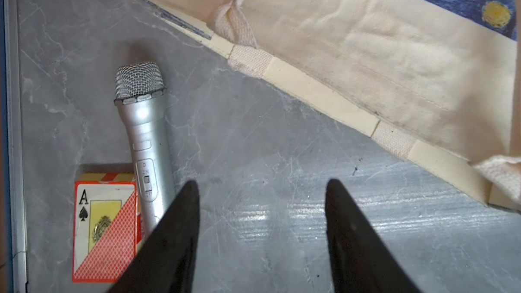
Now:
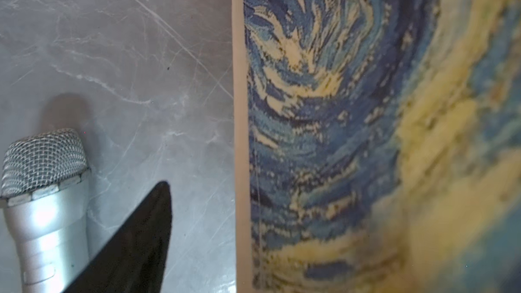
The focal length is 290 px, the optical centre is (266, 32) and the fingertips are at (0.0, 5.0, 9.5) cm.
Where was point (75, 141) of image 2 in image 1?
[157, 69]
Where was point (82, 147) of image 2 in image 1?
[160, 73]
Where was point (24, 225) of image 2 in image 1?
[132, 116]
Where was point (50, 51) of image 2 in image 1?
[132, 7]
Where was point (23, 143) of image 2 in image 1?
[127, 67]
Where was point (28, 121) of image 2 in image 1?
[121, 55]
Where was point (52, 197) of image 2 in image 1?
[147, 102]
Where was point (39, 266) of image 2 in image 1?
[141, 141]
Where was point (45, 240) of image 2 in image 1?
[144, 127]
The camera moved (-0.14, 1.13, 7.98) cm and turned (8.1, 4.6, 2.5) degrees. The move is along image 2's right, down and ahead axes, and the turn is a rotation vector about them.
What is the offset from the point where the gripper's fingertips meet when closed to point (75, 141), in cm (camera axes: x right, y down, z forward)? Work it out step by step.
In image 1: (157, 69)
Lens distortion: small
Without the rotation = (157, 69) rotated by (-8.1, -4.6, -2.5) degrees = (128, 119)
Disparity in x = 128 - 75 = 53 px
Pixels from centre = 128 - 266 = -138 px
Depth = (focal length * move right - pixels from centre * move ahead) / disparity = (290 * (-0.14) - (-138) * 7.98) / 53 = (-40.6 - (-1101.24)) / 53 = 1060.64 / 53 = 20.0 cm
Right of the camera ~ -13.2 cm
Down from the camera ~ 7.1 cm
Offset = (right, down, depth) - fingertips = (-13.2, 7.1, 20.0) - (0.0, 5.0, 9.5) = (-13.2, 2.1, 10.5) cm
Would closing now pinch that exact spot? no
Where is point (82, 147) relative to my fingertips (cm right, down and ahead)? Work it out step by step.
In image 1: (160, 73)
Lens distortion: small
Without the rotation = (160, 73) rotated by (-8.1, -4.6, -2.5) degrees = (132, 124)
Disparity in x = 132 - 82 = 50 px
Pixels from centre = 132 - 266 = -134 px
Depth = (focal length * move right - pixels from centre * move ahead) / disparity = (290 * (-0.14) - (-134) * 7.98) / 50 = (-40.6 - (-1069.32)) / 50 = 1028.72 / 50 = 20.6 cm
Right of the camera ~ -13.1 cm
Down from the camera ~ 7.7 cm
Offset = (right, down, depth) - fingertips = (-13.1, 7.7, 20.6) - (0.0, 5.0, 9.5) = (-13.1, 2.7, 11.1) cm
Would closing now pinch that exact spot? no
